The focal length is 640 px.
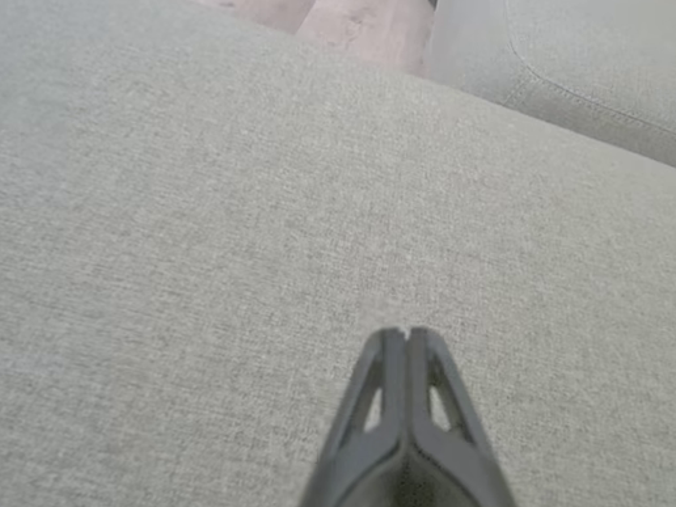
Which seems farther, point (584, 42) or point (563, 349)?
point (584, 42)

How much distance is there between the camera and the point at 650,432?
211mm

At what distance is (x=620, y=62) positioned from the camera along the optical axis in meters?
0.644

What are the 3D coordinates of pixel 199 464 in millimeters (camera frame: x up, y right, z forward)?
(-56, -36, 170)

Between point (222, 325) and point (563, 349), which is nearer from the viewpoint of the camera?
point (222, 325)

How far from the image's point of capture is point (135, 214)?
235mm

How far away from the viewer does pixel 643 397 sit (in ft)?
0.730

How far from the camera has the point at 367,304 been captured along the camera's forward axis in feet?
0.740

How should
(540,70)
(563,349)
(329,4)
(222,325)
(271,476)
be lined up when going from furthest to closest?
(329,4)
(540,70)
(563,349)
(222,325)
(271,476)

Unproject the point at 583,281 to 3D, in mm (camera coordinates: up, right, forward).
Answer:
(-12, 106, 267)

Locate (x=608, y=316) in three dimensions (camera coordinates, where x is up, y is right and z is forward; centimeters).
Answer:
(-2.6, 11.1, 25.3)

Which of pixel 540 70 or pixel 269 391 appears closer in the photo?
pixel 269 391

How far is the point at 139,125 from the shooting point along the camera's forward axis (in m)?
0.280

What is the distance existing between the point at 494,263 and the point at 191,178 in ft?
0.412

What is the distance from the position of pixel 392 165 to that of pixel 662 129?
427 millimetres

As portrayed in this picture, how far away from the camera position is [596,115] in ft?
1.980

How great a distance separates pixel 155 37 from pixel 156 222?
0.539ft

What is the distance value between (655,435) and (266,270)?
0.486 feet

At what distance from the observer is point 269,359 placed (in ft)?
0.653

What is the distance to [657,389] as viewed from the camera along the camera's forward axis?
0.745ft

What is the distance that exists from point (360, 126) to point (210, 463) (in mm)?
205

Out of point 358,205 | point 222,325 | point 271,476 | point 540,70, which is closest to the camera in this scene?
point 271,476

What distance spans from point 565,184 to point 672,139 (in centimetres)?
34.6
